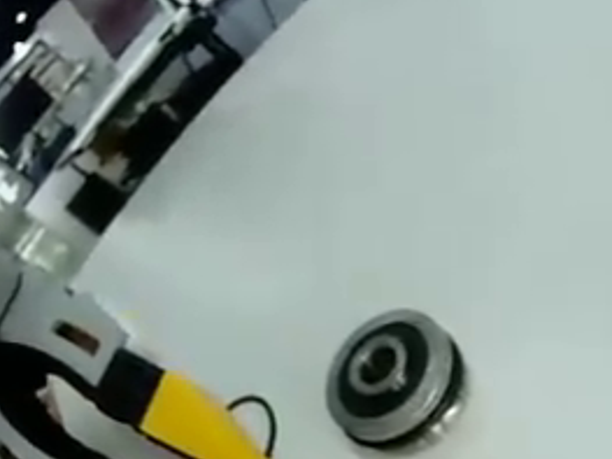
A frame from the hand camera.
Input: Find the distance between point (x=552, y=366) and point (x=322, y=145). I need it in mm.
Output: 223
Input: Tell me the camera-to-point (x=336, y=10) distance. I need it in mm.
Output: 560
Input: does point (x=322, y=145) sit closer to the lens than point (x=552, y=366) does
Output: No
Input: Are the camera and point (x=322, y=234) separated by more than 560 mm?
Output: No
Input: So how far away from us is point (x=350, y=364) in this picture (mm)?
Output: 149
